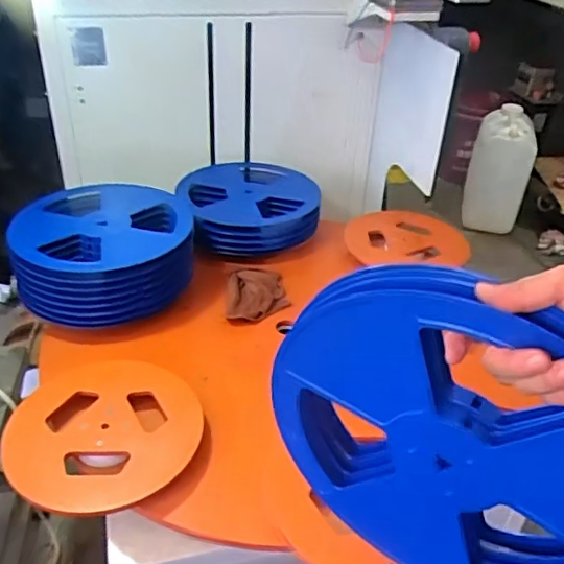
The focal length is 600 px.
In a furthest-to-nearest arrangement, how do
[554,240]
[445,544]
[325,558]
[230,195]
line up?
[554,240]
[230,195]
[325,558]
[445,544]

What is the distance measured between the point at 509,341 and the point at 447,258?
3.233 ft

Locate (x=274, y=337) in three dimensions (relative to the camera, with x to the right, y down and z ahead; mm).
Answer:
(-14, 103, 1100)

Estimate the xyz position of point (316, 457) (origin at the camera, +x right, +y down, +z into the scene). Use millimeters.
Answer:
(33, 166, 564)

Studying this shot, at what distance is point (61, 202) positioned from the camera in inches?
50.14

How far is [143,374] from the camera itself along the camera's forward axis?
0.945 meters

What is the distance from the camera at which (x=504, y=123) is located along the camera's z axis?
244.0cm

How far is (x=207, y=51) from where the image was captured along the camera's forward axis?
1421 mm

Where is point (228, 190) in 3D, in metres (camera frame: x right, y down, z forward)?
(-0.126, -0.213, 1.395)

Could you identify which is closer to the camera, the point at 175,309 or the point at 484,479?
the point at 484,479

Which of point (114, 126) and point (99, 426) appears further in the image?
point (114, 126)

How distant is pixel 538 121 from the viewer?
8.611ft

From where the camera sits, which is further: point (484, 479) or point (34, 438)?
point (34, 438)

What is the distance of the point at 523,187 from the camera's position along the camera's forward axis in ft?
8.090

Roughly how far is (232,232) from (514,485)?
899mm

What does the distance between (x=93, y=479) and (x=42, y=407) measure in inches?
6.09

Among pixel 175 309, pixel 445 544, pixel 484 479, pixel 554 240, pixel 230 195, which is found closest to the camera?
pixel 484 479

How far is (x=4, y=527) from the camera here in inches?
47.01

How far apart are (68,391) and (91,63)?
812 mm

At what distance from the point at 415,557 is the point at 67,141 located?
1242 mm

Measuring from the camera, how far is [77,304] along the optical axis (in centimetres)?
104.4

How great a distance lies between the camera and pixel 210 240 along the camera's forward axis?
1268mm

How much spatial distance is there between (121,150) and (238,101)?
31.5cm
